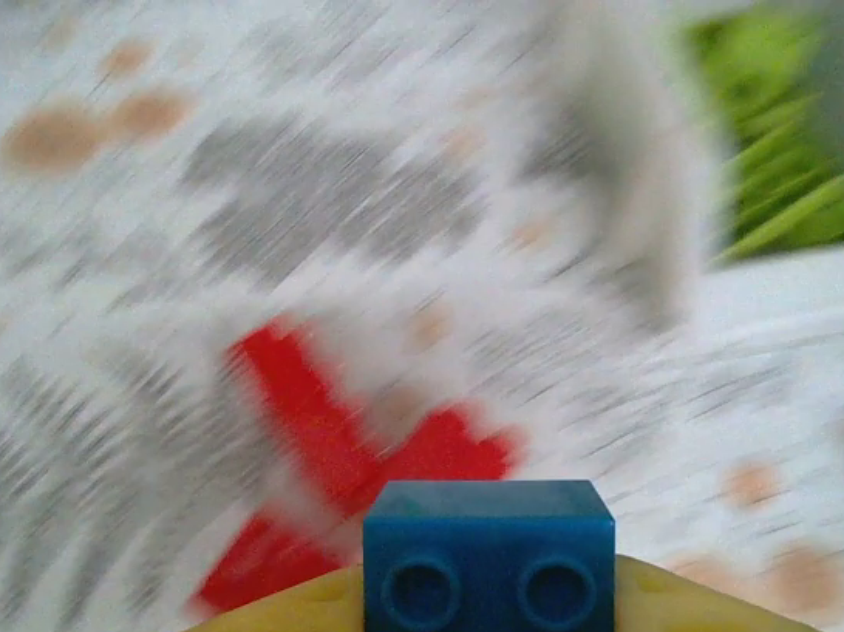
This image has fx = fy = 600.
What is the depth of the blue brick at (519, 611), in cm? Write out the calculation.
Actual span ≈ 3.1 cm
Edges: (365, 611), (612, 611)
Apparent span = 612 - 365 = 247 px
Depth = focal length · actual span / apparent span = 600 · 3.1 / 247 = 7.5 cm
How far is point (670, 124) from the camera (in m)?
0.187
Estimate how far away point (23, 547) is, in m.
0.195
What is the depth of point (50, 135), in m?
0.263
